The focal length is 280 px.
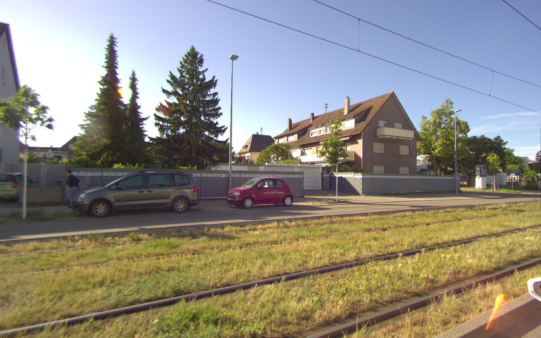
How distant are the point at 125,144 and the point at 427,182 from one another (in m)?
29.4

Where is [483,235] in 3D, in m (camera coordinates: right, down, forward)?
(5.26, 1.53, 6.90)

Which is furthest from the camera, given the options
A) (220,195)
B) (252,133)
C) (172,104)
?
(252,133)

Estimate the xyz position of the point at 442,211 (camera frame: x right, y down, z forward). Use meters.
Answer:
(7.17, 1.64, 11.73)

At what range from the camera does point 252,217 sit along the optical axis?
9852 millimetres

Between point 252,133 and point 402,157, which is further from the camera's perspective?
point 252,133

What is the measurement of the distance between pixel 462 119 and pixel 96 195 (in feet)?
166

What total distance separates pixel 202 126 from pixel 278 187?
28.2 metres

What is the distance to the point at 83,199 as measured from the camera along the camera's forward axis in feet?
33.7

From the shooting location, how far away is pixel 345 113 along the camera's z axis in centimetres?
3635

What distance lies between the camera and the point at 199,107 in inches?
1498

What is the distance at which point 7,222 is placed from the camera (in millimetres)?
8426

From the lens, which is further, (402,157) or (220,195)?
(402,157)

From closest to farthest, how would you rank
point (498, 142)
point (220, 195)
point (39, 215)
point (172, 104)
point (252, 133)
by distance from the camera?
point (39, 215) < point (220, 195) < point (172, 104) < point (498, 142) < point (252, 133)

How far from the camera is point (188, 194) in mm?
11983

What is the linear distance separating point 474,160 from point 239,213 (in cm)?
4779

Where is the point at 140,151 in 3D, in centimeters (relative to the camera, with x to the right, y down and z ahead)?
(-1226, -170, 2577)

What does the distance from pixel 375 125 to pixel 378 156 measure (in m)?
3.67

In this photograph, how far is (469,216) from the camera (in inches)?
407

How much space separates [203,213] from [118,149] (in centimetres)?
1864

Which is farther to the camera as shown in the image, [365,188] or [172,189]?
[365,188]

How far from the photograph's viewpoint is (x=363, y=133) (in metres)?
32.9

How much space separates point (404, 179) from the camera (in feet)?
86.6
